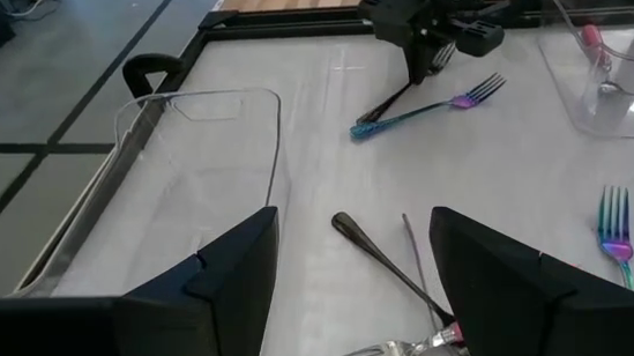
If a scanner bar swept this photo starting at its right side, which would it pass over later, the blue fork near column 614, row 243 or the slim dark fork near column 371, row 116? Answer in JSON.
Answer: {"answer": "the slim dark fork"}
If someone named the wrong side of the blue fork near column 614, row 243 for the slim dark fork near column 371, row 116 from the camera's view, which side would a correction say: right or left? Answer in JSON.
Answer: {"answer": "left"}
